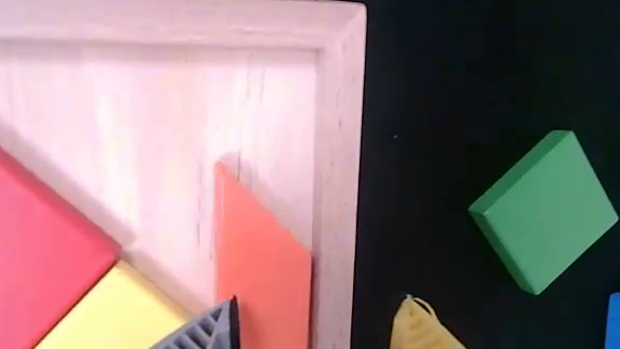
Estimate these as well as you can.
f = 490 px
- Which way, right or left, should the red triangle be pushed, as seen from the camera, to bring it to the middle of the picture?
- Right
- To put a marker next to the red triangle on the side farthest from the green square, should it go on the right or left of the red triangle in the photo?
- Left
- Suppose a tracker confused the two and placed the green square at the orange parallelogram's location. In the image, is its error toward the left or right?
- Left
